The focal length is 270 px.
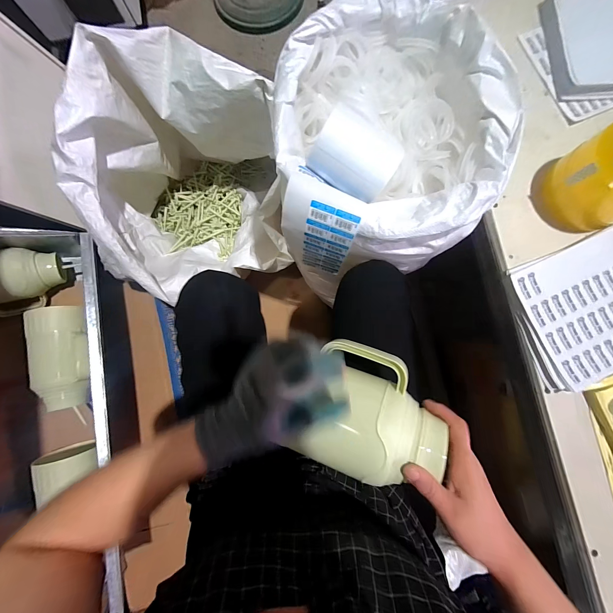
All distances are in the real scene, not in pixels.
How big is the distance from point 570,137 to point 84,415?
1241 millimetres

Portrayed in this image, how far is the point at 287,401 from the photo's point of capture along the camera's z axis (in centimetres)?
26.4

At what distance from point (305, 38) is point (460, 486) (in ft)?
1.992

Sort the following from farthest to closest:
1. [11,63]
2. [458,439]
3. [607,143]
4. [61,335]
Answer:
[11,63]
[61,335]
[607,143]
[458,439]

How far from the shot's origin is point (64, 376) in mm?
679

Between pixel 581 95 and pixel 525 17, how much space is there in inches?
7.55

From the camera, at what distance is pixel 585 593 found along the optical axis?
424 millimetres

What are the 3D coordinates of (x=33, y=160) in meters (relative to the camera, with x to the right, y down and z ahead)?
(-0.812, -0.436, 0.804)

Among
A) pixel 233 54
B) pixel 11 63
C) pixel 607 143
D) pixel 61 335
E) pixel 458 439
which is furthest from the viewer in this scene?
pixel 233 54

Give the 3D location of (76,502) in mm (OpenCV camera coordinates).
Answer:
(-233, 198, 274)

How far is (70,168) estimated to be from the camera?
0.594m

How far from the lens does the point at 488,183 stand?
1.182 ft

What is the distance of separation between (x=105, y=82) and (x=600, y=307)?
1034 mm

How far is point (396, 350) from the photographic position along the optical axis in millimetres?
450

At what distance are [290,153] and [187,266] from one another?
1.768 ft

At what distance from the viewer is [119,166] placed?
709 mm

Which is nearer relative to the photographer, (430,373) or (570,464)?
(570,464)

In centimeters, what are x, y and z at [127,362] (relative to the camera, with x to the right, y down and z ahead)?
(-60.3, 18.8, 91.3)

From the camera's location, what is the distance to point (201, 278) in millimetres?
445

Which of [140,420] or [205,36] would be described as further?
[205,36]

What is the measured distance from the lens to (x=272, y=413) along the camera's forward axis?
262mm

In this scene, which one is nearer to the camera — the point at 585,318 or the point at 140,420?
the point at 585,318

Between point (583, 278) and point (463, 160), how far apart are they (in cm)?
28.3
